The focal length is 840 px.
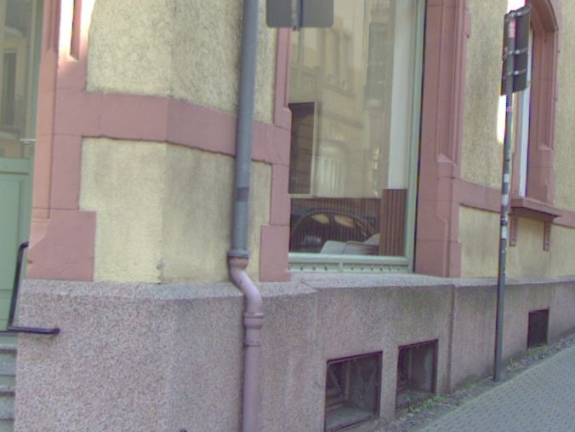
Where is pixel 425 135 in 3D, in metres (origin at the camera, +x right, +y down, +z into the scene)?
(1.16, -0.66, 7.30)

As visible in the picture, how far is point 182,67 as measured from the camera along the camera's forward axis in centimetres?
396

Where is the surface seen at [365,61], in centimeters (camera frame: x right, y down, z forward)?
(81, -156, 903)

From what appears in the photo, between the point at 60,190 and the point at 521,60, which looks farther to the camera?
the point at 521,60

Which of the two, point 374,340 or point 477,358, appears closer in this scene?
point 374,340

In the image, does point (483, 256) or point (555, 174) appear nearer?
point (483, 256)

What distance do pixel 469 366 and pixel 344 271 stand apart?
73.5 inches

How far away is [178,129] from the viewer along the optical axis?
3.93m

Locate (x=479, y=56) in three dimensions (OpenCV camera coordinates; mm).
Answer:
(1679, -1354, 7679)

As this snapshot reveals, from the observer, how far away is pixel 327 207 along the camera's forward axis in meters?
9.13

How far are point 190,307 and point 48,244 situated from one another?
2.29 ft

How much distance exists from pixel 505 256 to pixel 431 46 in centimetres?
235

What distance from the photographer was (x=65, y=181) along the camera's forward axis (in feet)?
12.4

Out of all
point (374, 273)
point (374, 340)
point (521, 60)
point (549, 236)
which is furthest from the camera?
point (549, 236)

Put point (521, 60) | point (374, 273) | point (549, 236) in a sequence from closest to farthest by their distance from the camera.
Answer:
point (374, 273), point (521, 60), point (549, 236)

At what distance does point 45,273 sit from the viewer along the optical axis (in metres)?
3.71

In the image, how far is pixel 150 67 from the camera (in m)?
3.89

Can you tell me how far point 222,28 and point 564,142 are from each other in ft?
24.2

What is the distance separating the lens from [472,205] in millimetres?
7623

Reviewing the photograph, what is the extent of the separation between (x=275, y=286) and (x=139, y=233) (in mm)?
956

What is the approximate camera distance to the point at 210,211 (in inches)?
165

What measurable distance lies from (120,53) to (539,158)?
7.24 meters

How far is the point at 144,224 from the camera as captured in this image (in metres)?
3.86
